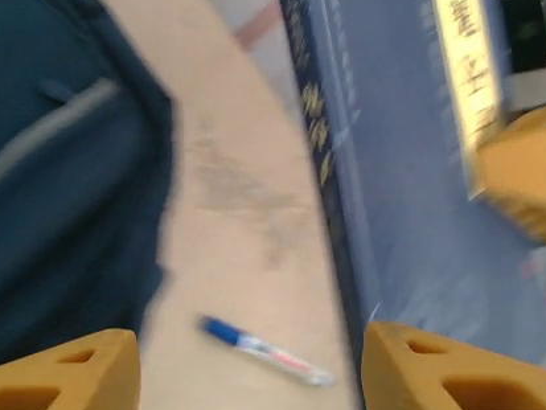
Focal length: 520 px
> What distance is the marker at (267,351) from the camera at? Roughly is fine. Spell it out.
Four hundred forty-five millimetres
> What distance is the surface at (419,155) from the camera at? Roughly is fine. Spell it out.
One hundred fifty-three millimetres
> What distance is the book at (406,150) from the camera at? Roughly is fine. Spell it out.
One hundred forty-seven millimetres
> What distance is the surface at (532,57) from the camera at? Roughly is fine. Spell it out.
Two hundred twenty-seven millimetres
